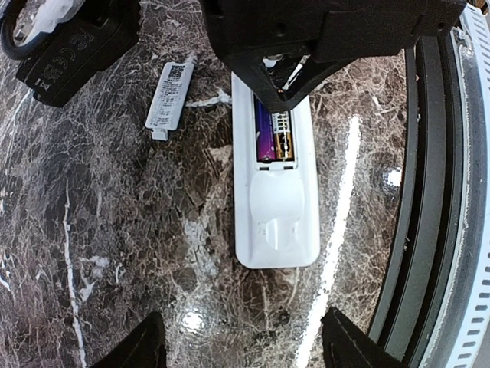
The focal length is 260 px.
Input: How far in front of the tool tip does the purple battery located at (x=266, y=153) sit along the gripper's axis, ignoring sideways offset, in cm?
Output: 7.9 centimetres more.
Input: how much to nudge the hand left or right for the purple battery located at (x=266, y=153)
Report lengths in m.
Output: 0.013 metres to the right to line up with the purple battery located at (x=266, y=153).
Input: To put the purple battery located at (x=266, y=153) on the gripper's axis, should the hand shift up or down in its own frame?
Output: In the gripper frame, the vertical direction toward the purple battery located at (x=266, y=153) is up.
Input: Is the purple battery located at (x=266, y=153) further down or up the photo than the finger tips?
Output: In the photo, the purple battery located at (x=266, y=153) appears further up.
